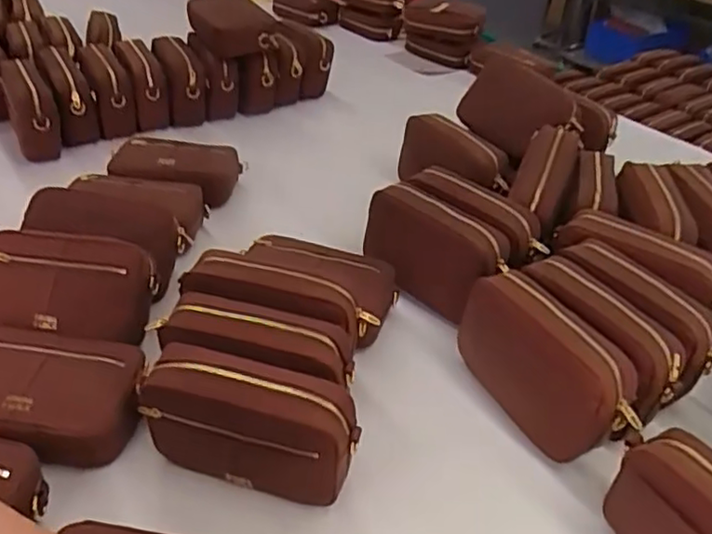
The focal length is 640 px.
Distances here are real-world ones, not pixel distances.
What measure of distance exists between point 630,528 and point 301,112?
0.980m

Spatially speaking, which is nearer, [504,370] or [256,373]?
[256,373]

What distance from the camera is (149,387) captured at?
0.558m

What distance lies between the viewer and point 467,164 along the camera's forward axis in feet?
2.981

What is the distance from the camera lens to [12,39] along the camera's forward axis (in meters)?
1.139

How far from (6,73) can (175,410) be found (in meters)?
0.786

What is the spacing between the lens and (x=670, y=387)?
61.9 centimetres

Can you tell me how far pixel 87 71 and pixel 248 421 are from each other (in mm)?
771

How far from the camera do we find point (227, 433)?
550mm

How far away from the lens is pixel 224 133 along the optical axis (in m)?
1.151

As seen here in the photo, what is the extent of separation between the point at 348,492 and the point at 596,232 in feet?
1.382

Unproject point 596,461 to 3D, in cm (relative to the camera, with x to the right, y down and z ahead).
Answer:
(24.5, 19.9, 66.0)

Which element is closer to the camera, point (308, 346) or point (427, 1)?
point (308, 346)

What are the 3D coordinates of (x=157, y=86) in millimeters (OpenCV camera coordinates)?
(-357, -324, 1133)

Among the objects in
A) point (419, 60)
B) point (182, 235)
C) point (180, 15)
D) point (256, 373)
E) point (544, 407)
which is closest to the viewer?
point (256, 373)

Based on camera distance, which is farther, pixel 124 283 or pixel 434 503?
pixel 124 283

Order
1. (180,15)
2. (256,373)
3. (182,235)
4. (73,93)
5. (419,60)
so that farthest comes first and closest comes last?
(180,15) → (419,60) → (73,93) → (182,235) → (256,373)

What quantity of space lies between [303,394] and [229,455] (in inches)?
3.80

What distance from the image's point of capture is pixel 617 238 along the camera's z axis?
76.5 cm

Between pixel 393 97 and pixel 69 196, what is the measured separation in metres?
0.868

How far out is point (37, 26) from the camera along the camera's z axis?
1.205m

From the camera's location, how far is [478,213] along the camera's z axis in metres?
0.800

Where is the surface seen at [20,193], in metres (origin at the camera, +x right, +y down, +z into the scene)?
(-0.540, -0.117, 1.005)
